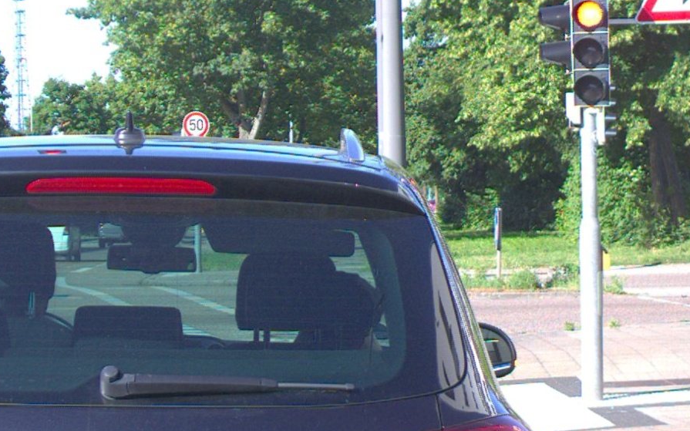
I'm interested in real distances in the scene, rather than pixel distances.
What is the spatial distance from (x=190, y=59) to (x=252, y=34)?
10.2 feet

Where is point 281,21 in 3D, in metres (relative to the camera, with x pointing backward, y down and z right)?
(-69.63, -5.08, -1.67)

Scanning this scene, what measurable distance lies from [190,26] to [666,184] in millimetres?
15854

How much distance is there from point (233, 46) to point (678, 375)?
4866cm

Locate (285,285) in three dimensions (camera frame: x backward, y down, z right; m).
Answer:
(-4.86, 0.13, -0.11)

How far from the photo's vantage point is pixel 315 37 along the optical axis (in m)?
67.7

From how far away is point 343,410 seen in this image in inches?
187

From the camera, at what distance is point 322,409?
473cm

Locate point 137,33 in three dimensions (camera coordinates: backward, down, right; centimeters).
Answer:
(-6816, -467, -537)

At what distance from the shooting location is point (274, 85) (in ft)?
258

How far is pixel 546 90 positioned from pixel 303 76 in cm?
2059

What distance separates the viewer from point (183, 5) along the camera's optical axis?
222 feet

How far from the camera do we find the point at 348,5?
68131 millimetres

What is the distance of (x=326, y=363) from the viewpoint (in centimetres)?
481

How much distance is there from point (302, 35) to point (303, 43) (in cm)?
75

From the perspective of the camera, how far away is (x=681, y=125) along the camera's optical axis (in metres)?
51.8

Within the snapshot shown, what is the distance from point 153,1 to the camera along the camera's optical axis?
221 ft

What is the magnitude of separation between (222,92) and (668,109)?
1851 cm
